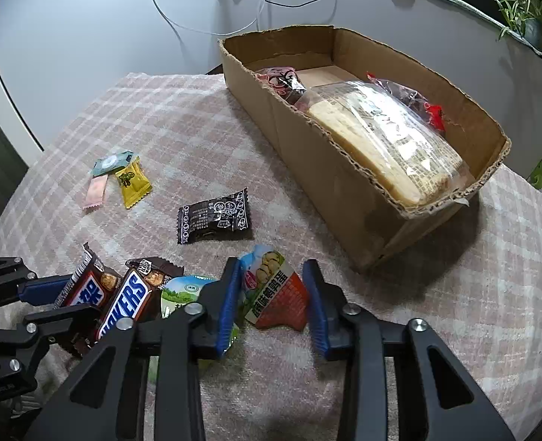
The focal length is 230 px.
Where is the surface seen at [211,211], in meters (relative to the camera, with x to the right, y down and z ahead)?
(-0.037, -0.005, 0.141)

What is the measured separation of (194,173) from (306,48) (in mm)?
223

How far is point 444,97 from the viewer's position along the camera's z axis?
150 mm

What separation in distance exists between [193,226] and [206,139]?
0.093m

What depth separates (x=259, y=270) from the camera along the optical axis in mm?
110

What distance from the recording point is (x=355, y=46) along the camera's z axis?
21.5cm

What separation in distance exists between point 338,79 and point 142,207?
25.2 cm

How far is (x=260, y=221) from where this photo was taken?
5.82 inches

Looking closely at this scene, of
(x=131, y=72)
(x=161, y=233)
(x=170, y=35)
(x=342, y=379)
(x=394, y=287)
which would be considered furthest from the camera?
(x=170, y=35)

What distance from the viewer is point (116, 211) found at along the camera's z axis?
15.7 centimetres

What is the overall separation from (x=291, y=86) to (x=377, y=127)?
0.081 metres

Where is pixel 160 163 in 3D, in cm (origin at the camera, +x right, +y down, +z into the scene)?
(-9.7, -4.9, 18.1)

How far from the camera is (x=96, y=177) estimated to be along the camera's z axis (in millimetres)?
178

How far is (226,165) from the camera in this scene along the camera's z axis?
0.174m

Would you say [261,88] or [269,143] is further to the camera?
[269,143]

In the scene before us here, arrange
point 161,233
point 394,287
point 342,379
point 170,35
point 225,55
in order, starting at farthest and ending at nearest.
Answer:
point 170,35, point 225,55, point 161,233, point 394,287, point 342,379

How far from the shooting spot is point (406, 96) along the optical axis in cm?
15.4

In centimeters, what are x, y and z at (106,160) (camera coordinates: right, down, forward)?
(-16.7, -5.8, 18.5)

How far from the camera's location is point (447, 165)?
0.368 feet

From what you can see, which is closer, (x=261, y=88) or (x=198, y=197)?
(x=261, y=88)

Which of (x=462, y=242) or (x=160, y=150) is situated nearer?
(x=462, y=242)

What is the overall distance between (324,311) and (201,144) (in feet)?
0.558
